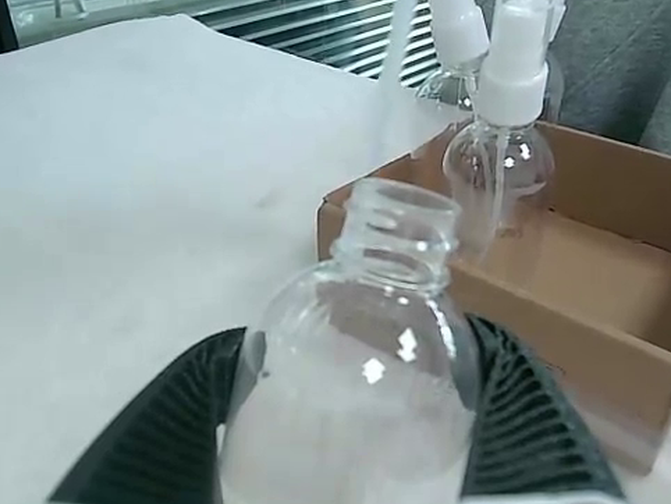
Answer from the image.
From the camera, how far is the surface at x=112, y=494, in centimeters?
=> 8.6 centimetres.
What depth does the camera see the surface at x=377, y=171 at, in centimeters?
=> 29.8 centimetres.
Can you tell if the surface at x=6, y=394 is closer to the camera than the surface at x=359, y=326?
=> No.
